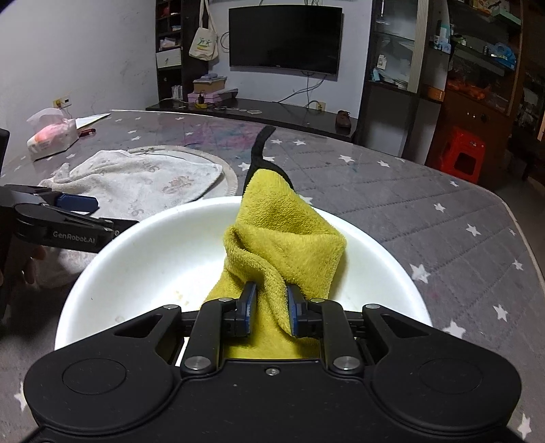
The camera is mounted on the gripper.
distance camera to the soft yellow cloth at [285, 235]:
155 mm.
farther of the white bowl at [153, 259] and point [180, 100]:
Point [180, 100].
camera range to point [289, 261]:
142 mm.
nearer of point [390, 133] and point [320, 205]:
Point [320, 205].
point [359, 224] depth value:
264 mm.
